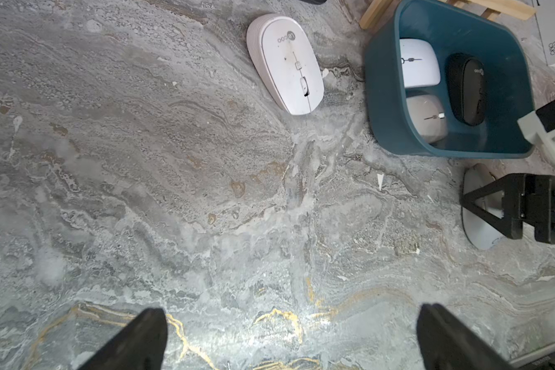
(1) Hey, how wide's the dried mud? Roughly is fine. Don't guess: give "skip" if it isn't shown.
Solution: skip
(2) Tell me how wide the dark mouse is. Roughly is fine. Don't guess: give "skip" if it isn't shown.
Solution: 5 cm
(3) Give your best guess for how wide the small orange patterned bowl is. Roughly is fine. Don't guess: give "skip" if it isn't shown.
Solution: skip
